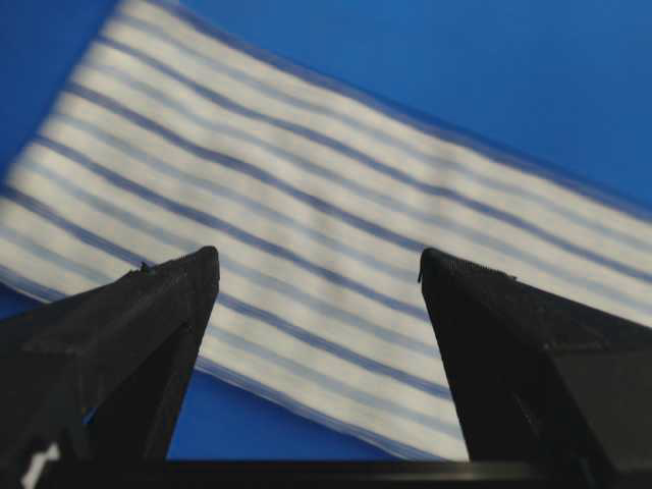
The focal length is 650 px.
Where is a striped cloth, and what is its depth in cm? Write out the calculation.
Position in the image: (184, 140)
Edge pixels: (263, 396), (389, 109)
Size in the image = √((389 - 263)² + (396 - 109)²) = 313 px
Physical size ≈ 14.6 cm
Depth = focal length · physical size / size in the image = 650 · 14.6 / 313 = 30.3 cm
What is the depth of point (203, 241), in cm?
27.4
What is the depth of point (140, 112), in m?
0.288
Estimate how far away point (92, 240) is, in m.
0.267
